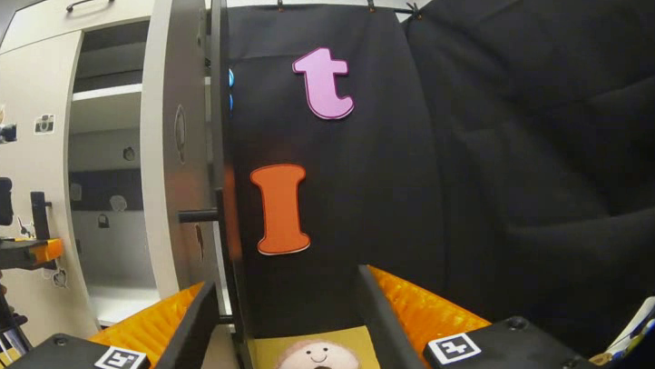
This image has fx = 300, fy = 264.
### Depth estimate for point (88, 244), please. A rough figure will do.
25 centimeters

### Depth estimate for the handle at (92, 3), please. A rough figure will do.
14 centimeters

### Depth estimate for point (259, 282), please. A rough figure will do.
37 centimeters

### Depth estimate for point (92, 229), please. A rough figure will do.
26 centimeters

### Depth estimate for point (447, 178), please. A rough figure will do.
41 centimeters

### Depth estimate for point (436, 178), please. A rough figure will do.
41 centimeters

